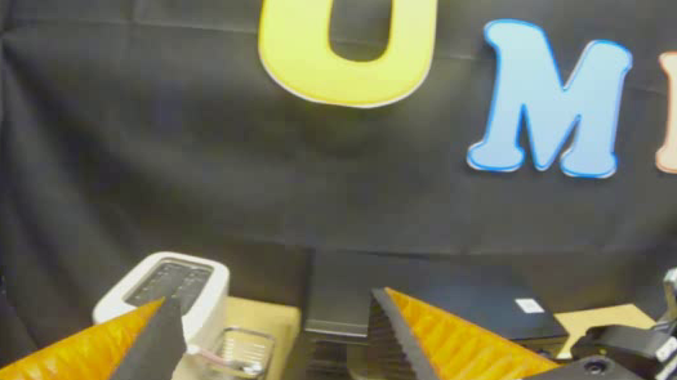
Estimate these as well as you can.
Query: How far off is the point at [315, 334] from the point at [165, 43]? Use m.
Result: 0.597
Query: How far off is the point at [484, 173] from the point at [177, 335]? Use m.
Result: 0.687
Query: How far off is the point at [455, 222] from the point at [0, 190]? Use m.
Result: 0.921
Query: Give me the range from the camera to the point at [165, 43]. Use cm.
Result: 64.7
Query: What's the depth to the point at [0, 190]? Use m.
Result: 0.650
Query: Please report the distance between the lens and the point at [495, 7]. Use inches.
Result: 26.1
